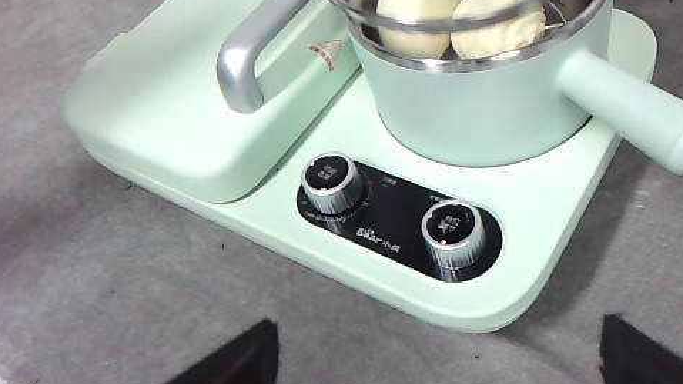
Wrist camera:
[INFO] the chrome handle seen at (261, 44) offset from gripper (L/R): 10.5 centimeters left
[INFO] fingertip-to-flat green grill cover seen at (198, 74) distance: 35.3 centimeters
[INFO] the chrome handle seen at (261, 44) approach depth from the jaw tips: 28.5 centimeters
